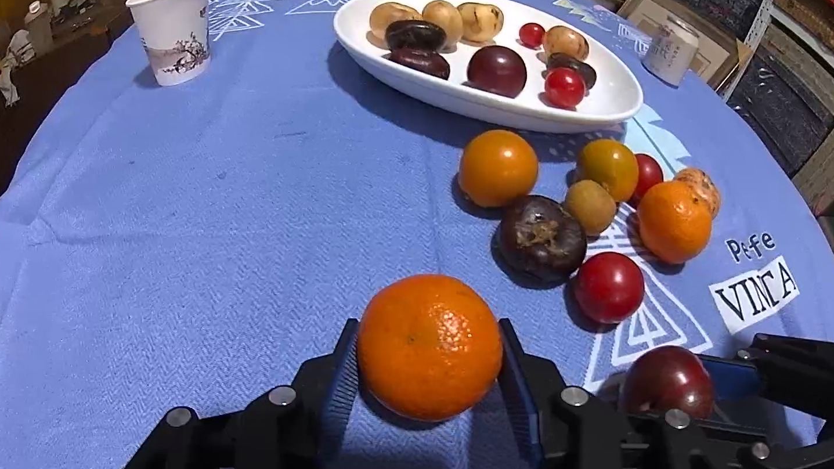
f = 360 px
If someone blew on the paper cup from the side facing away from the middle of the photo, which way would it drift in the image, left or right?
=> right
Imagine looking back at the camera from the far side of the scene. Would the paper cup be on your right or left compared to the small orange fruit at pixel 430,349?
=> right
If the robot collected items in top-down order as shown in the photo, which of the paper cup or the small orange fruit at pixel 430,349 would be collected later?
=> the small orange fruit
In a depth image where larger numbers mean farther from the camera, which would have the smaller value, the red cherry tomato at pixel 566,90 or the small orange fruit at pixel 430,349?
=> the small orange fruit
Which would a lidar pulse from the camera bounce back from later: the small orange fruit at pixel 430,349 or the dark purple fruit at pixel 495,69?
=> the dark purple fruit
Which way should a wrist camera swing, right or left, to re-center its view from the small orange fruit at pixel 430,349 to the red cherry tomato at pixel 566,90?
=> right
